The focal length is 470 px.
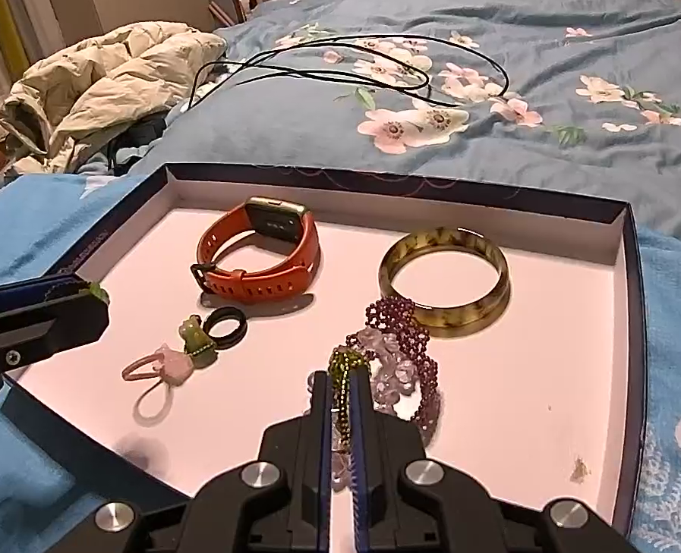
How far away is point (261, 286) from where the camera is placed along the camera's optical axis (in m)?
0.222

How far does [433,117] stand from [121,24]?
231.3 centimetres

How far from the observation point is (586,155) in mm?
484

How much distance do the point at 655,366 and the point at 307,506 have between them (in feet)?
0.535

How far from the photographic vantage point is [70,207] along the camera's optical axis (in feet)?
1.189

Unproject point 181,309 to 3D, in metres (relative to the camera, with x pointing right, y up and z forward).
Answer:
(-0.085, -0.018, 0.240)

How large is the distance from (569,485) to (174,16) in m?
2.951

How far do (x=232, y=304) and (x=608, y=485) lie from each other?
0.623 ft

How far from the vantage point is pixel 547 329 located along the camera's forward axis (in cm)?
18.9

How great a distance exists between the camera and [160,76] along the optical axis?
806mm

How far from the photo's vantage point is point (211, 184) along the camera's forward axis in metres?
0.303

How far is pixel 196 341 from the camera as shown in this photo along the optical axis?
0.207 metres

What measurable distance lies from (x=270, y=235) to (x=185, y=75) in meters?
0.743

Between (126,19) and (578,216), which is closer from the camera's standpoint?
(578,216)

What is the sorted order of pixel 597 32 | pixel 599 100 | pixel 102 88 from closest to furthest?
pixel 599 100
pixel 102 88
pixel 597 32

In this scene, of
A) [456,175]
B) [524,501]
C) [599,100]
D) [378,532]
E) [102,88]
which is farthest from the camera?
[102,88]

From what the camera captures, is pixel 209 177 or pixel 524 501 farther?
pixel 209 177

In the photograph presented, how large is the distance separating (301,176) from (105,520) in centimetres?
23.1

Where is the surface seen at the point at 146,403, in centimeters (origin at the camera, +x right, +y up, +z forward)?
(-9.0, -5.9, 19.7)

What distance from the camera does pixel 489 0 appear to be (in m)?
0.892

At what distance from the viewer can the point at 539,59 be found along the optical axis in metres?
0.739

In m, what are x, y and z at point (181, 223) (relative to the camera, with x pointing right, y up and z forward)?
(-0.108, 0.036, 0.303)

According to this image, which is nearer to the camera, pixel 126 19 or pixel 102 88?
pixel 102 88
